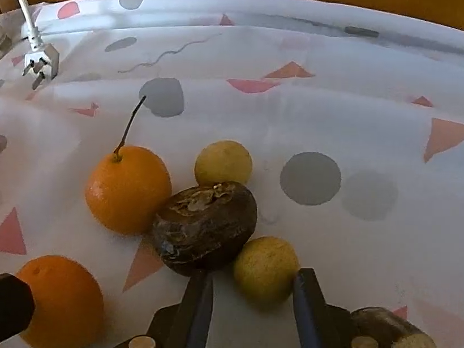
> If someone viewed this photo upside down, would the small yellow fruit located at 223,159 look higher than the dark brown round fruit located at 204,226 to them?
no
> In top-left-origin pixel coordinates, is the y of the small yellow fruit located at 223,159 minus the y of the dark brown round fruit located at 204,226 negative or positive?
negative
